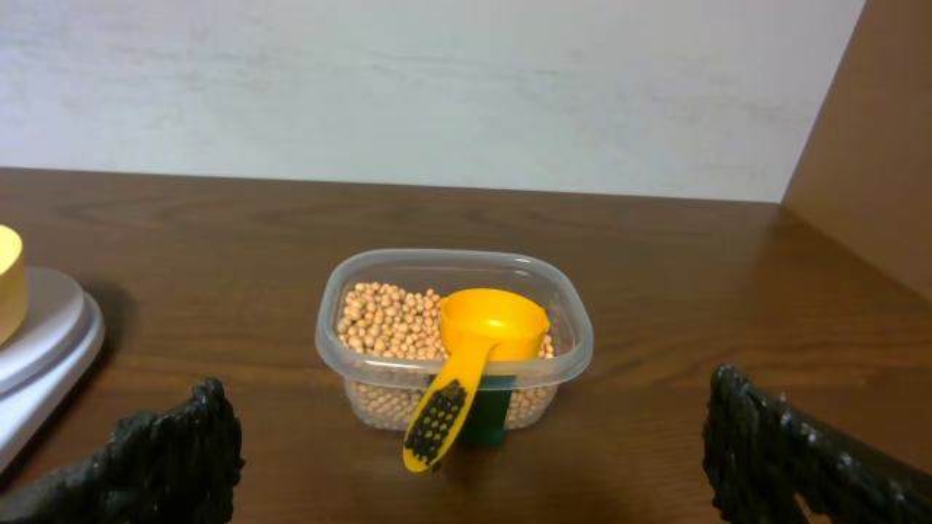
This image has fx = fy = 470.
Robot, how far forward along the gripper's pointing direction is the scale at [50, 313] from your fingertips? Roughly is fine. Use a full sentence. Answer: Measured along the approach axis, the fingertips are short of the scale at [50, 313] by 7 in.
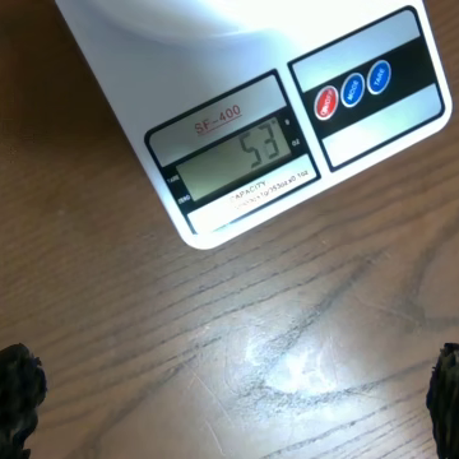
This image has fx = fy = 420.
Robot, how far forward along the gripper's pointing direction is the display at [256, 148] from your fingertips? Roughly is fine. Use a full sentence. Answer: Measured along the approach axis, the fingertips are short of the display at [256, 148] by 5 in.
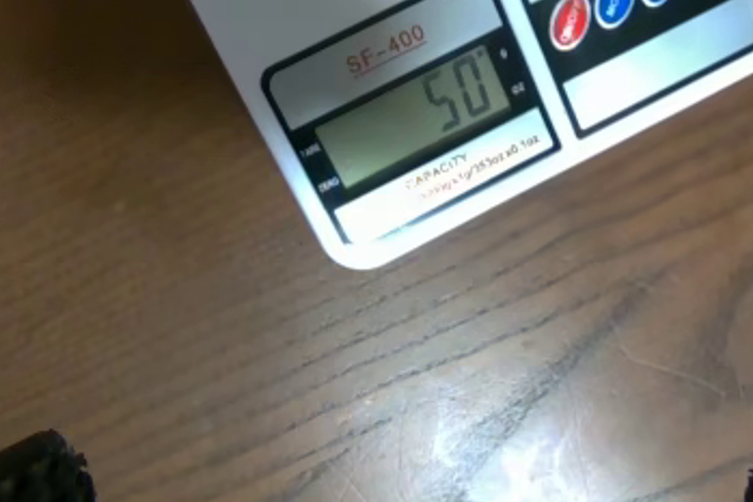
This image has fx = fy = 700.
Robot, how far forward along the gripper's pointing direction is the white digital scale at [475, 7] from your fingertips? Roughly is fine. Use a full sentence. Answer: Measured along the approach axis, the fingertips are short of the white digital scale at [475, 7] by 5 in.
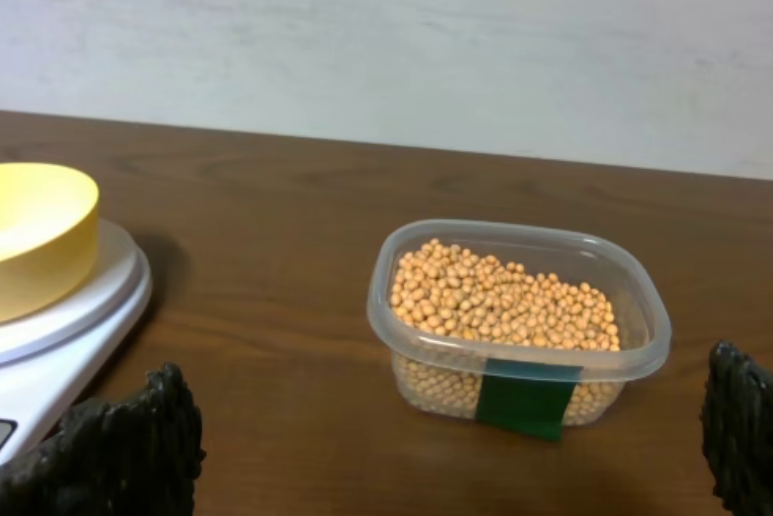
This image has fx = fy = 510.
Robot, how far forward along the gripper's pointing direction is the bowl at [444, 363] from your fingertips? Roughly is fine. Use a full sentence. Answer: Measured along the approach axis, the fingertips are short of the bowl at [444, 363] by 5 in.
